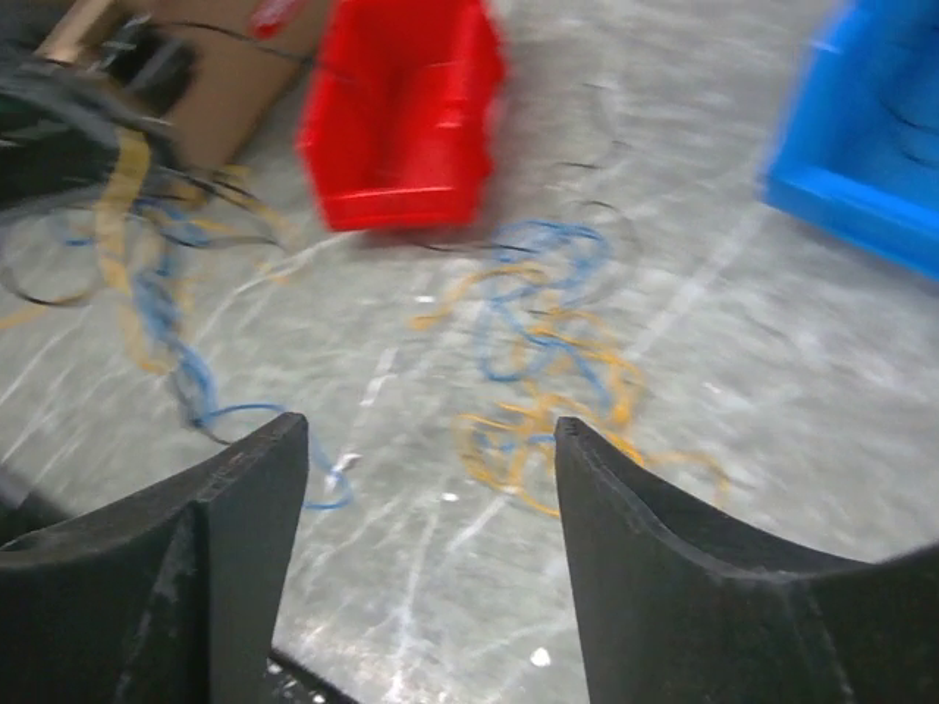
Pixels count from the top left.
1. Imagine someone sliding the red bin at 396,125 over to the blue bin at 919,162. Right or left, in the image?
Right
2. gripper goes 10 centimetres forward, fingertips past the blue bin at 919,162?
No
